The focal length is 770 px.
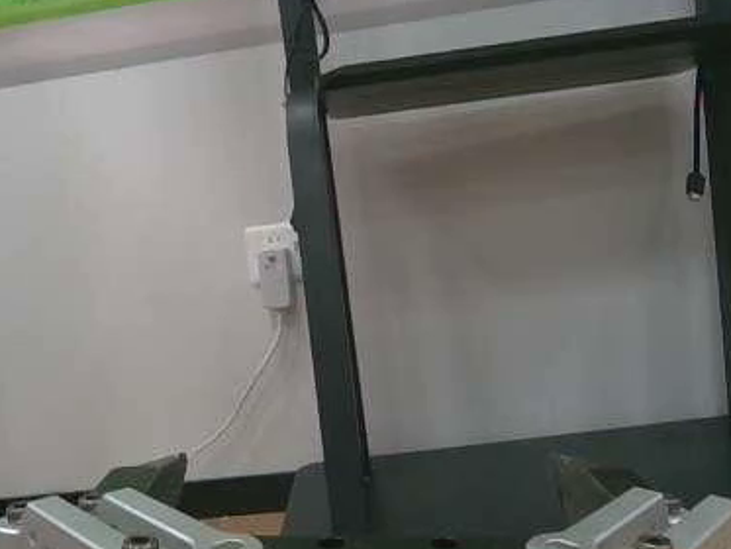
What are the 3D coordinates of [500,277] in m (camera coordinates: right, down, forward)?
(0.193, 0.005, 1.114)

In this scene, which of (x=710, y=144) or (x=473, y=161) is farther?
(x=473, y=161)

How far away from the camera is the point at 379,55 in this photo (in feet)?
3.570

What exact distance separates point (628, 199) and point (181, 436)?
74.3 cm

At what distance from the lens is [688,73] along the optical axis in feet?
3.530

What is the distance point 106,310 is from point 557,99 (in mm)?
725

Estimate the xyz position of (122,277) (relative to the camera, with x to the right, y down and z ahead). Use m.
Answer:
(-0.366, 0.005, 1.140)

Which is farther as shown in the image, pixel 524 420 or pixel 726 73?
pixel 524 420

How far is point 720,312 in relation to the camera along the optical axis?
1106 mm

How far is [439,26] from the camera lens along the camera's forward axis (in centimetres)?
108.6

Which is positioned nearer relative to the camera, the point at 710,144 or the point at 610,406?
the point at 710,144

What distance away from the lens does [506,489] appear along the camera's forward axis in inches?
36.37

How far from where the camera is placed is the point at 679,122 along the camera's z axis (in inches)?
42.68

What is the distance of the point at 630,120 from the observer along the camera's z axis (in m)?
1.086

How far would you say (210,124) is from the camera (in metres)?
1.112

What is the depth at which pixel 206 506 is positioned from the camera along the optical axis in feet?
3.798

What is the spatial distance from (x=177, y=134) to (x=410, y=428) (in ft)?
1.811

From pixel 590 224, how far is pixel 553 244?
5.8 cm

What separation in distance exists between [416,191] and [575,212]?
0.226 meters

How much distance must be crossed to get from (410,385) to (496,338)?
0.143m

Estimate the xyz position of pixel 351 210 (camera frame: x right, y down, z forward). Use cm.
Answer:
(-2.1, -9.1, 111.0)
